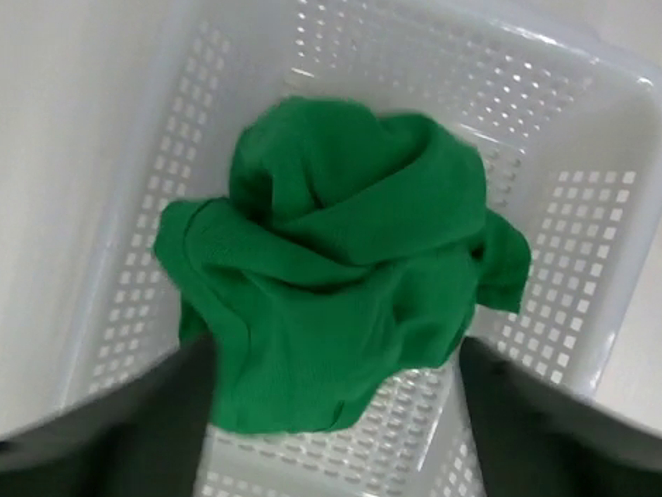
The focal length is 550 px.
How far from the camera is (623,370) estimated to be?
15.15 inches

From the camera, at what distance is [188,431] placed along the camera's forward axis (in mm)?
110

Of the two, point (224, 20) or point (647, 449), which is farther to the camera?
point (224, 20)

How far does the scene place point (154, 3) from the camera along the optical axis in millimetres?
371

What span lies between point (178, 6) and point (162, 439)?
23.6cm

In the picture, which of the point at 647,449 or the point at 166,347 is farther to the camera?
the point at 166,347

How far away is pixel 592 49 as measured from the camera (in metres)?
0.27

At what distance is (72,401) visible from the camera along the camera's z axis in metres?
0.28

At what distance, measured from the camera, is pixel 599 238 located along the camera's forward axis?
0.965 ft

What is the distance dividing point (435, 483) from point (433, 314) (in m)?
0.15

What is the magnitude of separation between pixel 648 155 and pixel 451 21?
122 mm

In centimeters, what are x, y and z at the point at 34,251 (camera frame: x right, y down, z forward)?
(-20.2, 0.2, 38.0)

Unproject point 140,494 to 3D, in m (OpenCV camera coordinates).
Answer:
(-0.030, 0.038, 0.084)

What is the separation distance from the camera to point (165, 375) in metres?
0.11

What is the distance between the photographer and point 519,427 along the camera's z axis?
9.1 cm

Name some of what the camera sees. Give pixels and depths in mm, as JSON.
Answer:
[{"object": "green cloth", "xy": [341, 256], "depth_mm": 280}]

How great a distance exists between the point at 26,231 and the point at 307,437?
23.9 cm

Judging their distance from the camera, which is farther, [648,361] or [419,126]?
[648,361]
